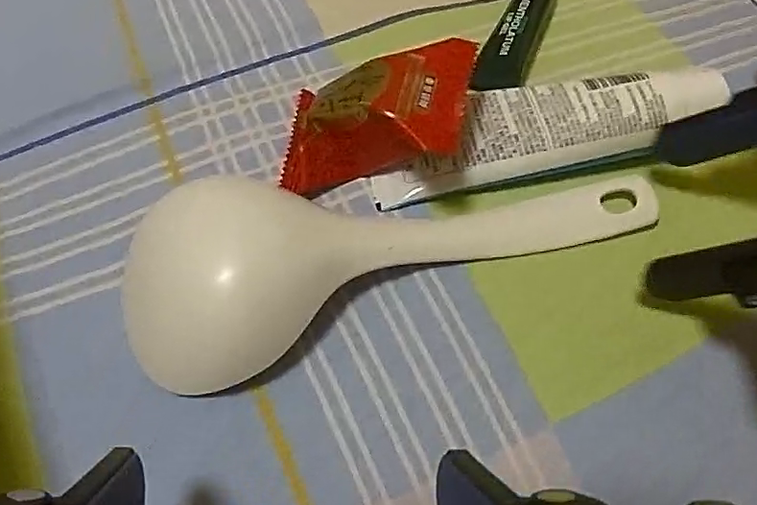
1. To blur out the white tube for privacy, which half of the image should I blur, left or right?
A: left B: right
B
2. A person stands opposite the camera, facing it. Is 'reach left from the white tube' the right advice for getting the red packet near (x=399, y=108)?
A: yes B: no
B
